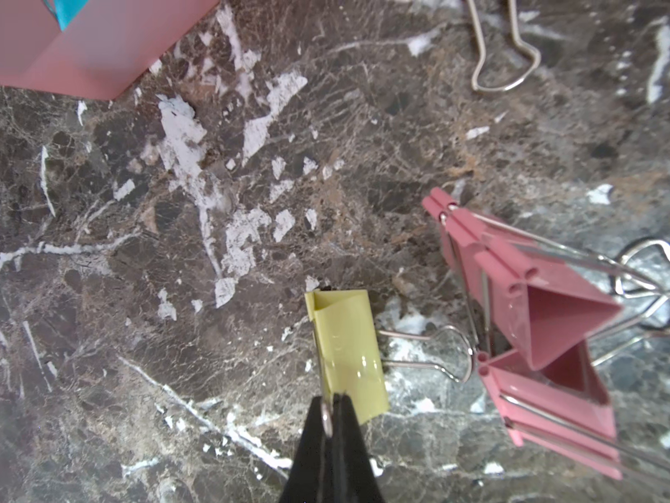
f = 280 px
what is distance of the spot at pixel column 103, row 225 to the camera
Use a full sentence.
The depth of the spot at pixel column 103, row 225 is 172 mm.

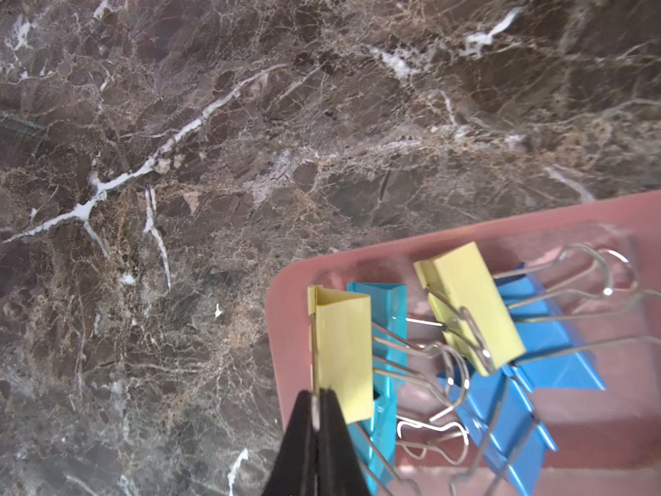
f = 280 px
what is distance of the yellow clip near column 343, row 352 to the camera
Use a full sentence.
The depth of the yellow clip near column 343, row 352 is 110 mm.

